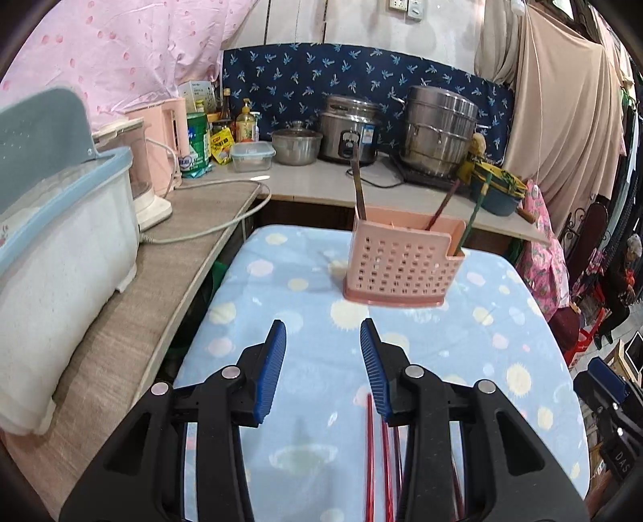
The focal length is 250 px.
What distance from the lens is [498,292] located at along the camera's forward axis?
436mm

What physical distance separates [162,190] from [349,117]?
2.126 feet

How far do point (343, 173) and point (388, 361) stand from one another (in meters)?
0.80

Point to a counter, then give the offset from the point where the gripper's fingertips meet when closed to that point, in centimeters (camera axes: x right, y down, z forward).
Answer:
(322, 181), offset (-0.1, -27.4, 59.1)

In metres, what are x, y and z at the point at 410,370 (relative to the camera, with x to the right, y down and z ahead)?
(0.030, 0.037, 0.074)

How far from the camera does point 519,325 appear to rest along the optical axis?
1.188 feet

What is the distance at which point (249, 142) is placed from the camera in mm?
815

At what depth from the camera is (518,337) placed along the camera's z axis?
0.34 m

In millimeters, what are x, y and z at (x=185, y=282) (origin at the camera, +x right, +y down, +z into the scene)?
(-194, 31, 311)

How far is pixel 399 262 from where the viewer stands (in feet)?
1.14

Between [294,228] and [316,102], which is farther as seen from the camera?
[316,102]

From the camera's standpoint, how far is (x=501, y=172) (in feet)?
2.20

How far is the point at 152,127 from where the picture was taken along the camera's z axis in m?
0.41

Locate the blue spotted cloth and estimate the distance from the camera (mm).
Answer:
[305,281], 428 mm

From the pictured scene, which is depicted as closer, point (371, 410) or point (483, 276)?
point (371, 410)

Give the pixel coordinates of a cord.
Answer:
(209,229)

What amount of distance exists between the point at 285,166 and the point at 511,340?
2.687 ft

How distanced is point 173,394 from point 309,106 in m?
1.19

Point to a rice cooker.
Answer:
[350, 128]

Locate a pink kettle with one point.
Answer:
[168, 140]

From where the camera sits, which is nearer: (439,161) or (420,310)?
(420,310)

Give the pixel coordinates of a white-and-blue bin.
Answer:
(60, 225)

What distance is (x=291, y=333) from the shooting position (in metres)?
0.34
